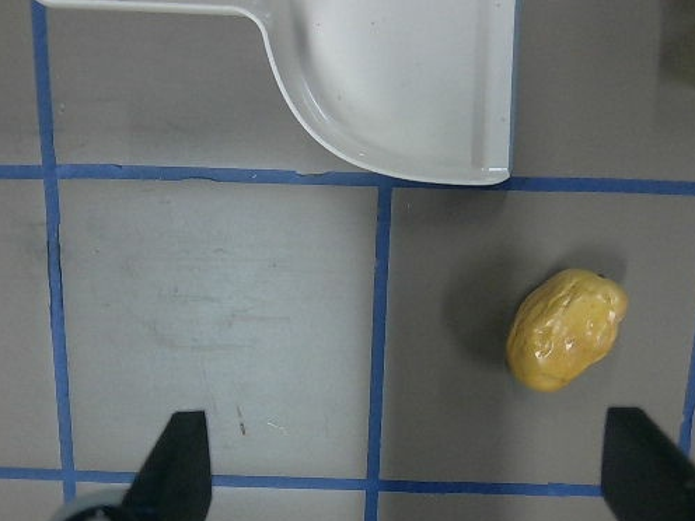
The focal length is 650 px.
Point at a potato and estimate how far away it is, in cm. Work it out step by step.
Position in the image: (566, 329)
Endpoints: (509, 367), (619, 286)
Size in pixels = √((619 - 509)² + (367 - 286)²) = 137 px
Physical size ≈ 9.5 cm
Distance from the camera = focal length × physical size / size in pixels = 650 × 9.5 / 137 = 45.1 cm
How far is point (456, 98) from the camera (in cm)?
44.9
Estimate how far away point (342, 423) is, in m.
0.484
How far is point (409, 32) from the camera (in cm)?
44.4
